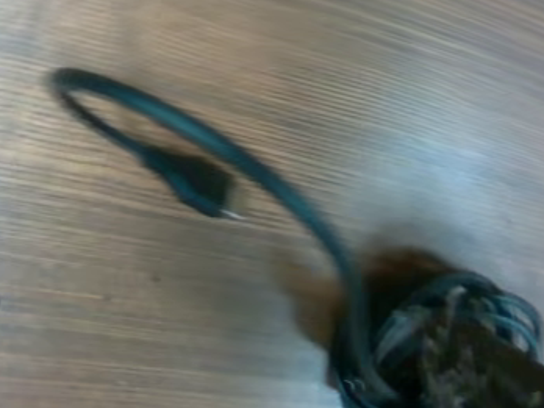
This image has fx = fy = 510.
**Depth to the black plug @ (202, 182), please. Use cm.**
approximately 23.0 centimeters

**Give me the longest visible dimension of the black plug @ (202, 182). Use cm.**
approximately 4.7 centimeters

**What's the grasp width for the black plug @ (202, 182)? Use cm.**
approximately 2.3 centimeters

